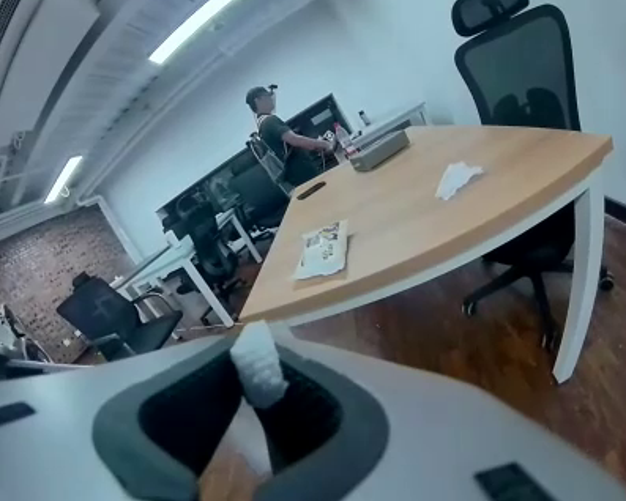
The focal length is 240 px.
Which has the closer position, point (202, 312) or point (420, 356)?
point (420, 356)

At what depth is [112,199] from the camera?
354.0 cm

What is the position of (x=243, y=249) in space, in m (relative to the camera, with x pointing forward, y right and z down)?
(3.150, -0.932, -0.001)

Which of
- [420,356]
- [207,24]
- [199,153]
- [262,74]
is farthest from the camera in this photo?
[199,153]

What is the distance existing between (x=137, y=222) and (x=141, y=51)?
313.4 centimetres

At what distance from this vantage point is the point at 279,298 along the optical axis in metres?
0.47

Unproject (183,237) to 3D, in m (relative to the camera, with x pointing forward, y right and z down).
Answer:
(2.244, -1.343, -0.121)

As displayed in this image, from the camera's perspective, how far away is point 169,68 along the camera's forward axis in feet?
7.03

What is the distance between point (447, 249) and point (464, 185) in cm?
19.0

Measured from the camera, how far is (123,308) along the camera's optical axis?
58.37 inches

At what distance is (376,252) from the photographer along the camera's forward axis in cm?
45.0

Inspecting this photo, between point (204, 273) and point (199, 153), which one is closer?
point (204, 273)

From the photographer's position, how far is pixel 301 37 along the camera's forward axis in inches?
99.60

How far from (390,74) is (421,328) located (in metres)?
2.85

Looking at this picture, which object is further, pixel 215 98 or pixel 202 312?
pixel 215 98

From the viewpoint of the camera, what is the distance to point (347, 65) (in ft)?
8.88

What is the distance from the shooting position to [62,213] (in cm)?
275.6

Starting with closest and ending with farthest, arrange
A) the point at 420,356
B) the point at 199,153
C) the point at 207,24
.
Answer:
the point at 420,356
the point at 207,24
the point at 199,153

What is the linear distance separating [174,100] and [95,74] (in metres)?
1.07

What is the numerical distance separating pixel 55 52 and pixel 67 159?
1.54 meters

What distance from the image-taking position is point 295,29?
2.48 m

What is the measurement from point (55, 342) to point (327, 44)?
234.97 inches

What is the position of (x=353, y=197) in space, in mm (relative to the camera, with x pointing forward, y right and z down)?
(781, 136, -169)
